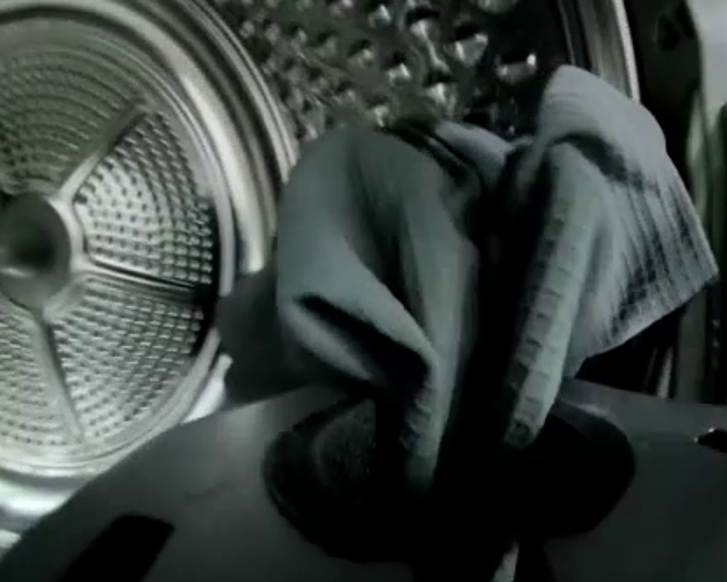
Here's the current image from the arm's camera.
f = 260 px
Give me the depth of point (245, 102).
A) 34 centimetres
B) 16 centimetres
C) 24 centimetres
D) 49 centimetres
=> C
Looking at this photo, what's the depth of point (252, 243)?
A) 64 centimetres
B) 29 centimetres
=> B
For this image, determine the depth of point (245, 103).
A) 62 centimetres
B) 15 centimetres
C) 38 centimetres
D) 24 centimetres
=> D
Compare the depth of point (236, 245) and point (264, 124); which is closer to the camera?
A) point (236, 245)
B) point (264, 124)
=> B
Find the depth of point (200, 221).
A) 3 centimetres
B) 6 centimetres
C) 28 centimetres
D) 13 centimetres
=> C
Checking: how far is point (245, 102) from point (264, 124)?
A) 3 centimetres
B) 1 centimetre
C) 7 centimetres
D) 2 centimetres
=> A
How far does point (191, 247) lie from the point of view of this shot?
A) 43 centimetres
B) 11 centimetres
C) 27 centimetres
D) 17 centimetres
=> C
